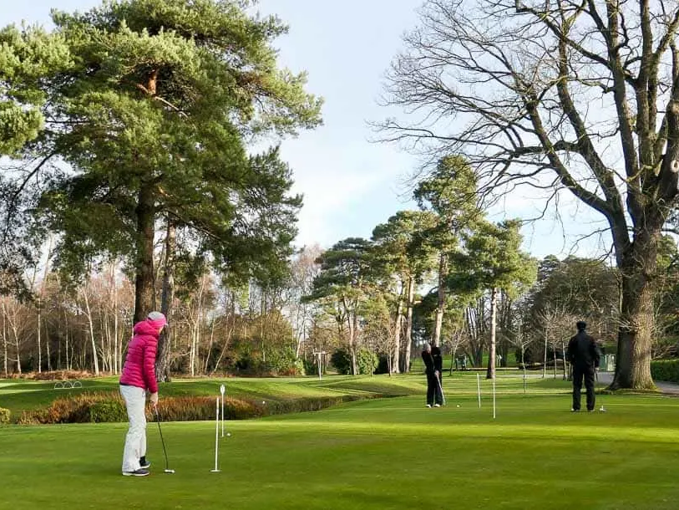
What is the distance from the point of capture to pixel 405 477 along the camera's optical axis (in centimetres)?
772

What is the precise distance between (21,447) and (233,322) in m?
59.1

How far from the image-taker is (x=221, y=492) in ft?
22.8

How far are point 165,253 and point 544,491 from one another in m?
27.3

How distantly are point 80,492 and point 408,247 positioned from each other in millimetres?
44020

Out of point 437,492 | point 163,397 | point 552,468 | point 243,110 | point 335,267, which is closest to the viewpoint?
point 437,492

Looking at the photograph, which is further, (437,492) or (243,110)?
(243,110)

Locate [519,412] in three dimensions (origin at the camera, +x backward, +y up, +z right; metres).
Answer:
(-16.65, -3.74, 4.27)

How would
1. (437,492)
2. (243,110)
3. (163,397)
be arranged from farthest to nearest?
1. (243,110)
2. (163,397)
3. (437,492)

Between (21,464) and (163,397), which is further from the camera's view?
(163,397)

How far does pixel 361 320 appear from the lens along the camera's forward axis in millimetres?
72472

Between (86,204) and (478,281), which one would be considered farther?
(478,281)

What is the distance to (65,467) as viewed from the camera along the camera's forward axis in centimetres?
875

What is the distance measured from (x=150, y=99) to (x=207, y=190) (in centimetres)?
386

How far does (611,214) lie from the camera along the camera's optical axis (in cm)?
2465

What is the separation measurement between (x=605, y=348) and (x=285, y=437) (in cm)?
6665

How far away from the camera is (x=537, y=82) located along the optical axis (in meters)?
22.8

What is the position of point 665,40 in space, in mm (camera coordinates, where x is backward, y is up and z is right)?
(-22666, 6918, 10517)

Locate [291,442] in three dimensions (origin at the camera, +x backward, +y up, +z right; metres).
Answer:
(-11.28, -3.03, -0.78)

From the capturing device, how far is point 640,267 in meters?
23.9

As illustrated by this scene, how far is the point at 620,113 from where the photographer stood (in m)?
23.8

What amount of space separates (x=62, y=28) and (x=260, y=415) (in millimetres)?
15535

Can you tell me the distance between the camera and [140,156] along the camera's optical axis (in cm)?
2281
